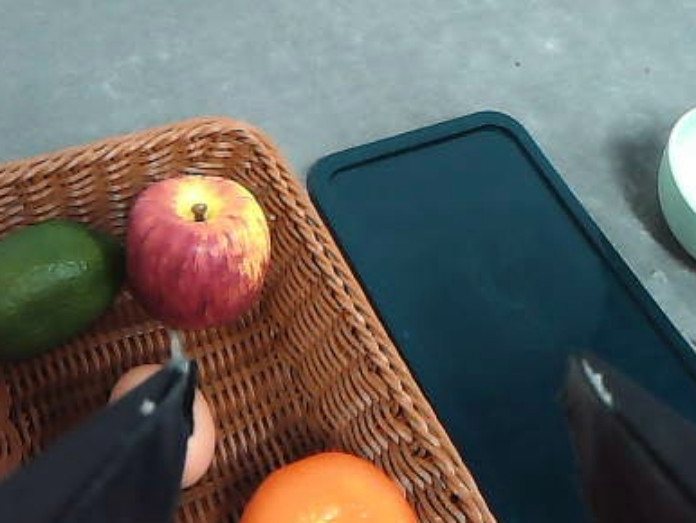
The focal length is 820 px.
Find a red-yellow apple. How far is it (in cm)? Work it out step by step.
Location: (199, 231)
Endpoints: (198, 175), (198, 327)
Apparent size = 327 - 175 = 152 px
Physical size ~ 7.5 cm
Distance from the camera = focal length * physical size / apparent size = 820 * 7.5 / 152 = 40.5 cm
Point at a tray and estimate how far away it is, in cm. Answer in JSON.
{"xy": [484, 266], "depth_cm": 50.3}
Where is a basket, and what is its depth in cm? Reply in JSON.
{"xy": [307, 376], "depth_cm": 41.9}
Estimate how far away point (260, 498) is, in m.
0.34
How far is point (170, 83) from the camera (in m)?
0.55
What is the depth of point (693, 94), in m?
0.65
